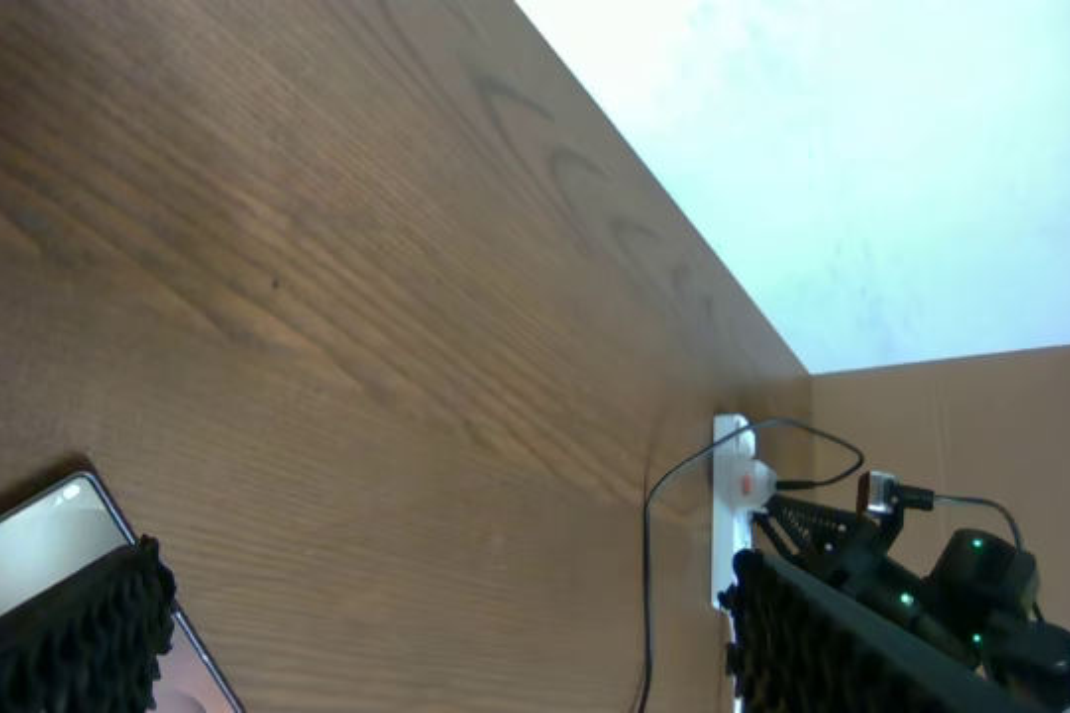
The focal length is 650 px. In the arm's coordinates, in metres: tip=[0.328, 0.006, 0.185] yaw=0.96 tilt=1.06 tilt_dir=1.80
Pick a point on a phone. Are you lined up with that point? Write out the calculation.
Phone: at (8, 581)
Where the gripper would land if lowered straight down: (25, 542)
Offset right in the image ≈ -0.002 m
Offset up in the image ≈ -0.013 m
Image right, in the arm's axes = (cos(yaw), sin(yaw)) = (cos(0.96), sin(0.96)) = (0.574, 0.819)
Image up, in the arm's axes = (-sin(yaw), cos(yaw)) = (-0.819, 0.574)
Move = offset right × image right + offset up × image up = -0.002 × (0.574, 0.819) + (-0.013) × (-0.819, 0.574) = (0.009, -0.009) m
New position = tip + move = (0.328, 0.006) + (0.009, -0.009) = (0.337, -0.003) m
Distance to move = √(0.009² + (-0.009)²) = 0.013 m
Lined up (within 0.02 m)? 0.013 < 0.02, so yes
